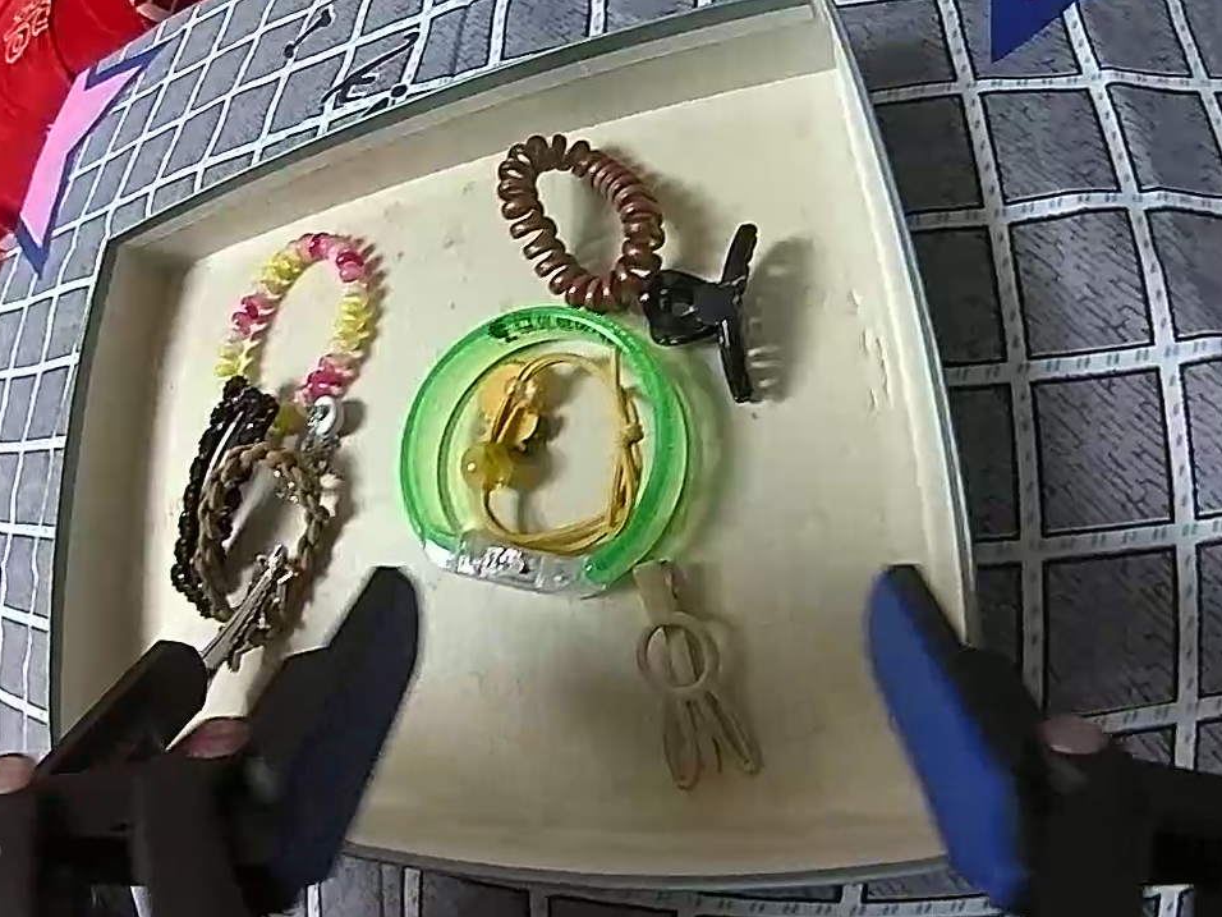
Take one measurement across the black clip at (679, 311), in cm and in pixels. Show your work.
Actual span ≈ 2.4 cm
Opposite edges: (643, 311), (742, 313)
Apparent span = √((742 - 643)² + (313 - 311)²) = 99 px
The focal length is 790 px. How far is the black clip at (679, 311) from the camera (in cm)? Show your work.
Depth = focal length · actual span / apparent span = 790 · 2.4 / 99 = 19.2 cm
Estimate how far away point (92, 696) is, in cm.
22.1
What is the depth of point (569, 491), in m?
0.200
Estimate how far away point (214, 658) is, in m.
0.203
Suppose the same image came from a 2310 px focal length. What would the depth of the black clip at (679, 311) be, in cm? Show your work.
Depth = focal length · actual span / apparent span = 2310 · 2.4 / 99 = 56.0 cm
